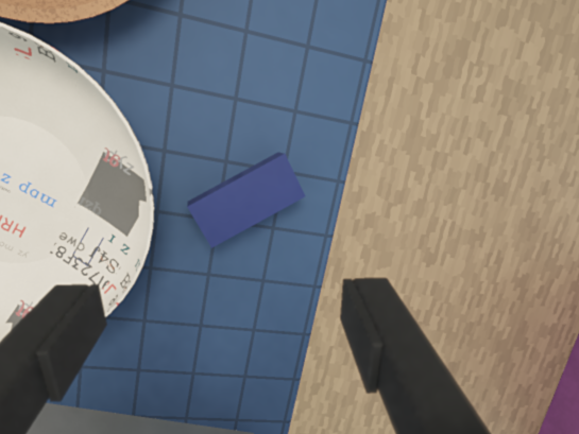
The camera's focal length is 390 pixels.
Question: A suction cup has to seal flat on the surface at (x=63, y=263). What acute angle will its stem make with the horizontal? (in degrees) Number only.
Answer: 68

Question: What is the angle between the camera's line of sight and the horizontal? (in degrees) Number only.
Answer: 72

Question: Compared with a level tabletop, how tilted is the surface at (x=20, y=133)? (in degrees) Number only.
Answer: 0

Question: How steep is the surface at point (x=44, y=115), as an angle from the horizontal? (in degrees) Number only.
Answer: 22

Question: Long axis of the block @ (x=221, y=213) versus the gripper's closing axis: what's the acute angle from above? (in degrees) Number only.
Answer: 26

